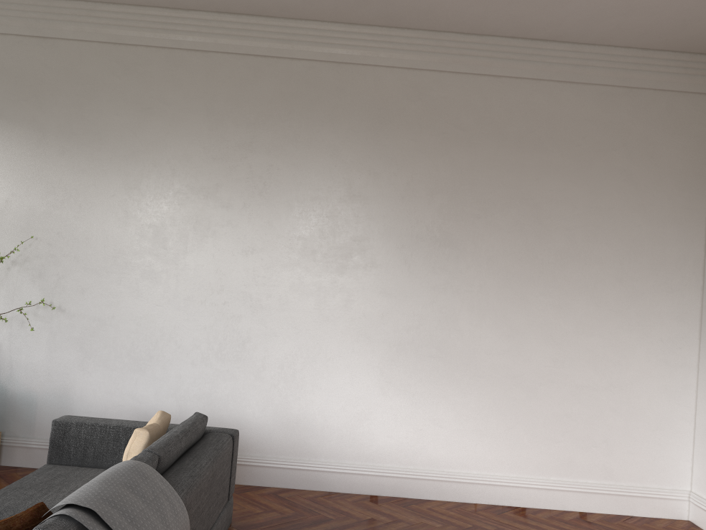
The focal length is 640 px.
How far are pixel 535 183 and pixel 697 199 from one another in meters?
1.41

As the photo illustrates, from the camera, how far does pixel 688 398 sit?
5.40m

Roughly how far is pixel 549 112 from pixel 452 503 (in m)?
3.43

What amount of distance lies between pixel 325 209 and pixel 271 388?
1595mm

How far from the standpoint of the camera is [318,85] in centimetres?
553

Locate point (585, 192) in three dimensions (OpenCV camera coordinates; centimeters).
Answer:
(201, -62, 550)

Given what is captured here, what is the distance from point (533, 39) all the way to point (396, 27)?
3.89 ft

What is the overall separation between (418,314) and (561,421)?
4.98 ft

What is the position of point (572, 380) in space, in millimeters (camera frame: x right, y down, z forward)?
(1872, 988, 5401)

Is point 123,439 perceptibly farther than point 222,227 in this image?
No

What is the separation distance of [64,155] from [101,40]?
1.04 metres

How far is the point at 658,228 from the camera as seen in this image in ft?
18.0

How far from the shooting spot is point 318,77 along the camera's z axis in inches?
218

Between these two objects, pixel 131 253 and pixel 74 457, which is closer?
pixel 74 457

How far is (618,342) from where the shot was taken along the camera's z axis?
17.8 feet

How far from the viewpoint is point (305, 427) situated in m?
5.36

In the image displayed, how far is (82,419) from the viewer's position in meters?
4.33

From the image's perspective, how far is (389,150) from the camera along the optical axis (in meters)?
5.51

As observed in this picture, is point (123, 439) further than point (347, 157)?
No

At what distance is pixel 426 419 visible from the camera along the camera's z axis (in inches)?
211

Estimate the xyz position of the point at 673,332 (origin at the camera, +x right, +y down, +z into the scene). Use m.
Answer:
(2.74, 0.57, 5.43)
